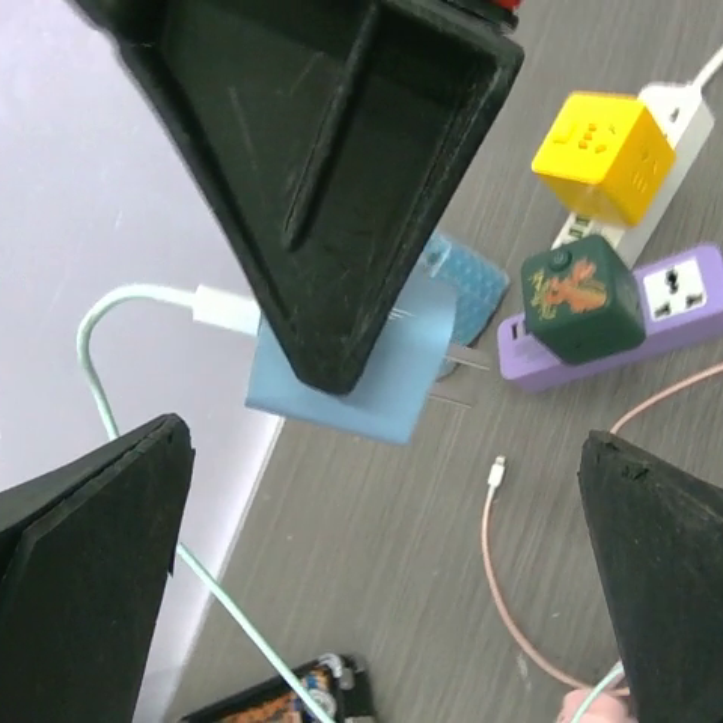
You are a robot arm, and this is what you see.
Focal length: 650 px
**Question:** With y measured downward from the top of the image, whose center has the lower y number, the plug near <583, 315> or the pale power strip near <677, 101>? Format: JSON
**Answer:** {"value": "the pale power strip"}

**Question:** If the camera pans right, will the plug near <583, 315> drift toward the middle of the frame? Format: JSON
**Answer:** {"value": "yes"}

